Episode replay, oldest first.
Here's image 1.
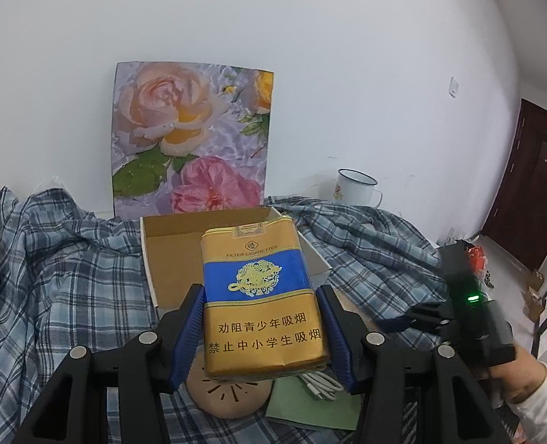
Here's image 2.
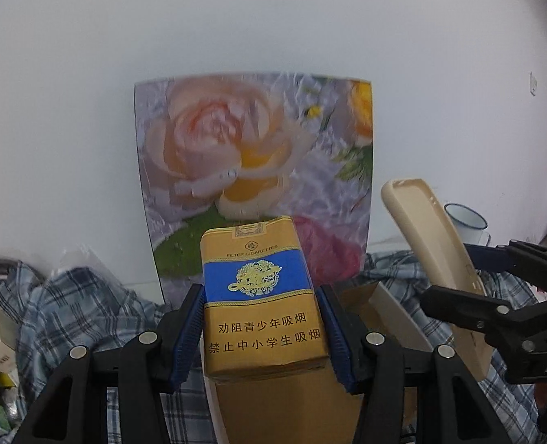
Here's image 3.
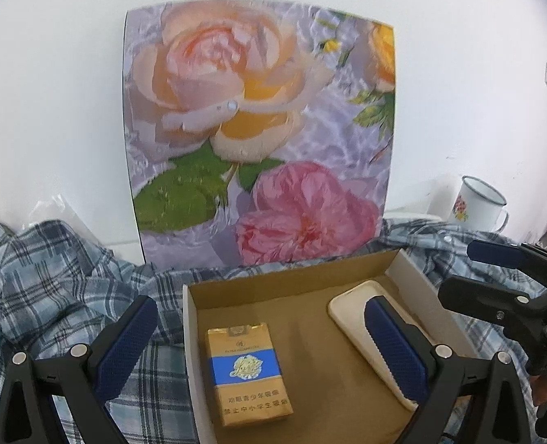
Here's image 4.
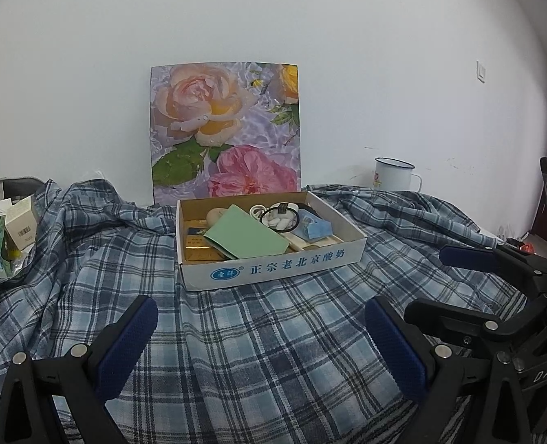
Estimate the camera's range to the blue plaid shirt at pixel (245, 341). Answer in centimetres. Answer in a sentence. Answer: The blue plaid shirt at pixel (245, 341) sits 20.7 cm from the camera.
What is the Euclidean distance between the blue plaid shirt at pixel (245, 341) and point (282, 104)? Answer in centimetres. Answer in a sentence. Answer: Measured point to point, the blue plaid shirt at pixel (245, 341) and point (282, 104) are 42.7 cm apart.
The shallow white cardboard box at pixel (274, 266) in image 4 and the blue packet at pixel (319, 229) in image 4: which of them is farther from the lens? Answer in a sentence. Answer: Of the shallow white cardboard box at pixel (274, 266) in image 4 and the blue packet at pixel (319, 229) in image 4, the one sitting further away is the blue packet.
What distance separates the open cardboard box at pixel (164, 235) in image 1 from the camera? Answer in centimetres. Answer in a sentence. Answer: The camera sees the open cardboard box at pixel (164, 235) in image 1 at a depth of 37.8 cm.
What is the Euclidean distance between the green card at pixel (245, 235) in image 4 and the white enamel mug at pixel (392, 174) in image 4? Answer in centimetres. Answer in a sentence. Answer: The distance from the green card at pixel (245, 235) in image 4 to the white enamel mug at pixel (392, 174) in image 4 is 40.2 cm.
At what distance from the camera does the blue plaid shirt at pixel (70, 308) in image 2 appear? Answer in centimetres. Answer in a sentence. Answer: Measured from the camera, the blue plaid shirt at pixel (70, 308) in image 2 is 21.3 cm away.
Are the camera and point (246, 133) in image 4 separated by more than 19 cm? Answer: Yes
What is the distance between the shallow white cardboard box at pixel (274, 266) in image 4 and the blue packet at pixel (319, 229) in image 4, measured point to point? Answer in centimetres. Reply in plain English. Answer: Straight-line distance, the shallow white cardboard box at pixel (274, 266) in image 4 to the blue packet at pixel (319, 229) in image 4: 11.0 cm.
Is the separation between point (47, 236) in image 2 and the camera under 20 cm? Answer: No
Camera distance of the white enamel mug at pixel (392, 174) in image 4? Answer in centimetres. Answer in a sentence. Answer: The white enamel mug at pixel (392, 174) in image 4 appears at a camera distance of 53.2 cm.
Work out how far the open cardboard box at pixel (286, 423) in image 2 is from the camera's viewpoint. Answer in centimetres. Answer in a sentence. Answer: The open cardboard box at pixel (286, 423) in image 2 has a depth from the camera of 18.7 cm.
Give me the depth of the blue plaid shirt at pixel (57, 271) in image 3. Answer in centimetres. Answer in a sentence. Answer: The blue plaid shirt at pixel (57, 271) in image 3 is at a depth of 18.7 cm.
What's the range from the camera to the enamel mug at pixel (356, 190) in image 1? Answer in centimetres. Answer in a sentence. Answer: Measured from the camera, the enamel mug at pixel (356, 190) in image 1 is 57.7 cm away.
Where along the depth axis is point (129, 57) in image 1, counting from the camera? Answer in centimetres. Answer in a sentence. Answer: Looking through the camera, point (129, 57) in image 1 is about 30.8 cm away.
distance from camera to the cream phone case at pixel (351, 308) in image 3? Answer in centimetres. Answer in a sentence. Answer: Measured from the camera, the cream phone case at pixel (351, 308) in image 3 is 23.6 cm away.
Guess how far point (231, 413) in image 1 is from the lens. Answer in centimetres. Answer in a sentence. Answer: Relative to the camera, point (231, 413) in image 1 sits at a depth of 17.0 cm.
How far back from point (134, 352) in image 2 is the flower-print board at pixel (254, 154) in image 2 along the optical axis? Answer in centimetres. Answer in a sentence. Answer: Taking point (134, 352) in image 2 as the reference, the flower-print board at pixel (254, 154) in image 2 is farther away by 21.1 cm.
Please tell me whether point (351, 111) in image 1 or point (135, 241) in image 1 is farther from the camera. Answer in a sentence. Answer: Given point (351, 111) in image 1 and point (135, 241) in image 1, the farther one from the lens is point (351, 111) in image 1.
